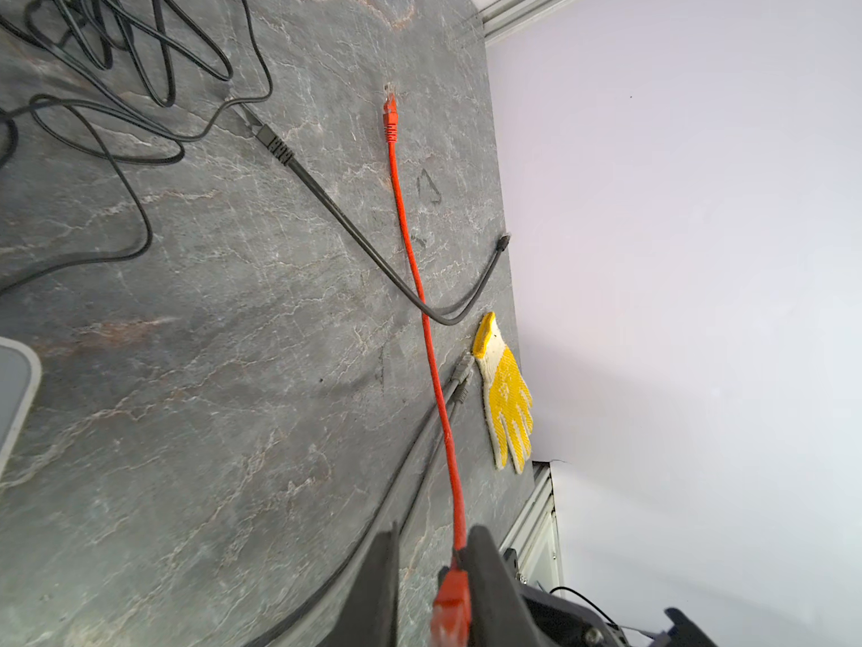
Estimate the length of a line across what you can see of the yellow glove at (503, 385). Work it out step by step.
Real size ≈ 22.7 cm
Endpoints: (488, 313), (521, 471)
Size in pixels = √((521 − 488)² + (471 − 313)²) = 161 px
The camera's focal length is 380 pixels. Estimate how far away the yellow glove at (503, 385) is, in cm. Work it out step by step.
Depth = focal length × real size / size in pixels = 380 × 22.7 / 161 = 53.6 cm
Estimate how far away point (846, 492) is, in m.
0.51
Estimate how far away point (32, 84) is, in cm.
15.0
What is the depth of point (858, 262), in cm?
47.1
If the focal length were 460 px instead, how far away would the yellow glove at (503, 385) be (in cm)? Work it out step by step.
Depth = focal length × real size / size in pixels = 460 × 22.7 / 161 = 64.9 cm
